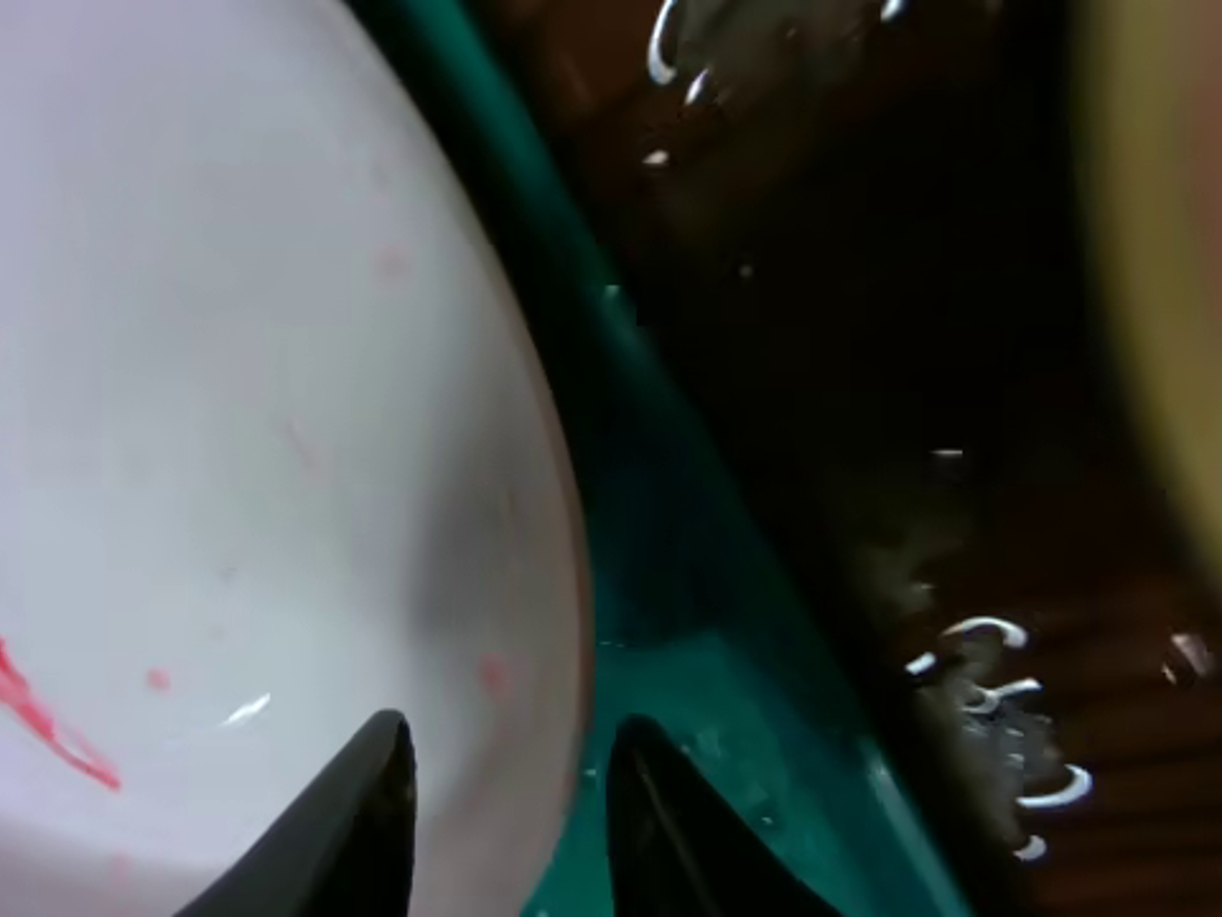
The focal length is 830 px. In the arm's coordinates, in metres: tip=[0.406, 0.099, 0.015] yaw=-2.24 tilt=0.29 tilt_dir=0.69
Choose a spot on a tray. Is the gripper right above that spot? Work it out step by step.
Tray: pixel (719, 689)
Where the gripper would land: (542, 674)
Offset right in the image ≈ 0.023 m
Offset up in the image ≈ 0.000 m
Image right, in the arm's axes = (cos(yaw), sin(yaw)) = (cos(-2.24), sin(-2.24)) = (-0.620, -0.784)
Image up, in the arm's axes = (-sin(yaw), cos(yaw)) = (0.784, -0.620)
Move = offset right × image right + offset up × image up = 0.023 × (-0.620, -0.784) + 0.000 × (0.784, -0.620) = (-0.014, -0.018) m
Goal = tip + move = (0.406, 0.099) + (-0.014, -0.018) = (0.392, 0.081) m
Length of the move = √((-0.014)² + (-0.018)²) = 0.023 m
Lined up (within 0.02 m)? 0.023 ≥ 0.02, so no
